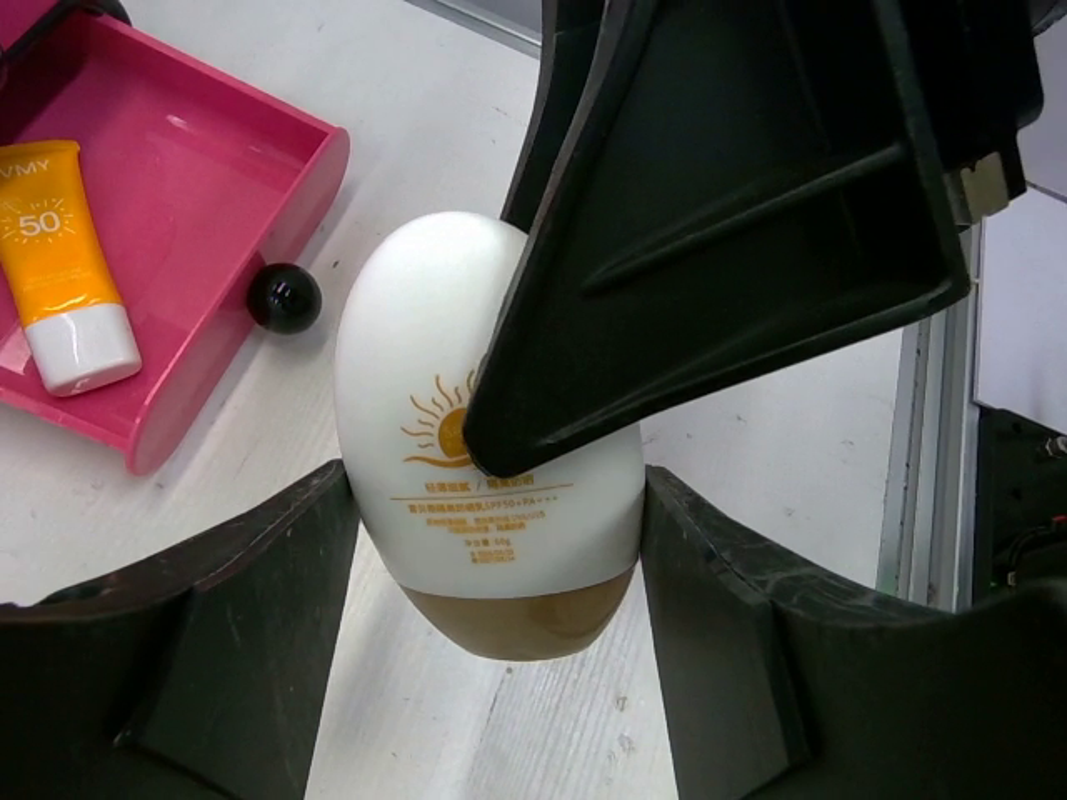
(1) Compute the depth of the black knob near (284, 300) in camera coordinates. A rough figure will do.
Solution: About 10 inches
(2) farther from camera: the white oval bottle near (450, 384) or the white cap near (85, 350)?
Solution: The white cap
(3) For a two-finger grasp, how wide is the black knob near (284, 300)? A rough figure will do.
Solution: About 1 inch
